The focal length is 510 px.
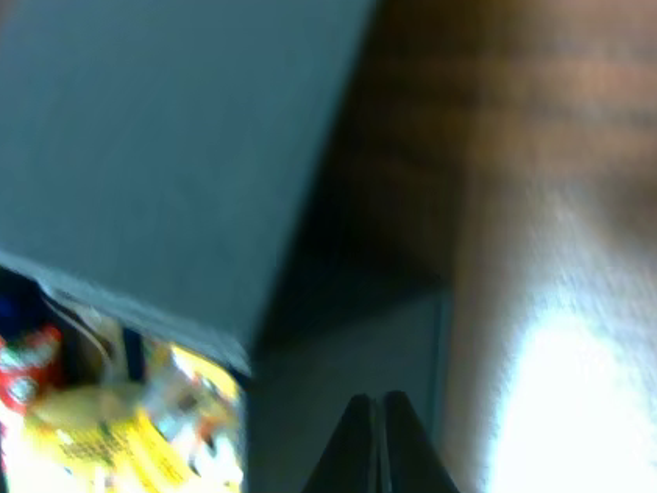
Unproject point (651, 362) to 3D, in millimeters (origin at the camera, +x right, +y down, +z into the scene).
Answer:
(80, 29, 119)

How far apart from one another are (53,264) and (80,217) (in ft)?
0.041

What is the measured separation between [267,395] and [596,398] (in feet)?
0.294

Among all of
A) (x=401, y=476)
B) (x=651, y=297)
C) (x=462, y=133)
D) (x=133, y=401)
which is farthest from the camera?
(x=133, y=401)

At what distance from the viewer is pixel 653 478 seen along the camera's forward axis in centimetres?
12.2

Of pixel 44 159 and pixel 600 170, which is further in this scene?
pixel 44 159

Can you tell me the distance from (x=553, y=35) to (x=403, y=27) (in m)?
0.045

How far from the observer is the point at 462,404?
15.5 centimetres

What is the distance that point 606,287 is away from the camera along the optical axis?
123 mm

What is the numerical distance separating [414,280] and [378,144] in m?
0.045

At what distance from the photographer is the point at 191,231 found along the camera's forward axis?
105mm

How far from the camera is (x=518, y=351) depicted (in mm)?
141

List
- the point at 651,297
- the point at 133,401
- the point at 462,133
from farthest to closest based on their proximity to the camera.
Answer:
the point at 133,401 → the point at 462,133 → the point at 651,297

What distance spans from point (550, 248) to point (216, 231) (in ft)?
0.283

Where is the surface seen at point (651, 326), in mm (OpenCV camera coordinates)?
(80, 20, 118)

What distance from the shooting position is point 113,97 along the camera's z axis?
0.451ft

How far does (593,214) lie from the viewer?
12.2cm

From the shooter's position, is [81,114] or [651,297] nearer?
[651,297]

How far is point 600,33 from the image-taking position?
0.116 meters

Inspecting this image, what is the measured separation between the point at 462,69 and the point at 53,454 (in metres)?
0.178

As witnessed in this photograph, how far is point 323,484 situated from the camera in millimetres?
64

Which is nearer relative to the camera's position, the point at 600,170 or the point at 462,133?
the point at 600,170

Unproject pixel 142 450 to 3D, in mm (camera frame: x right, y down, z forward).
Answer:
(-56, 61, 157)
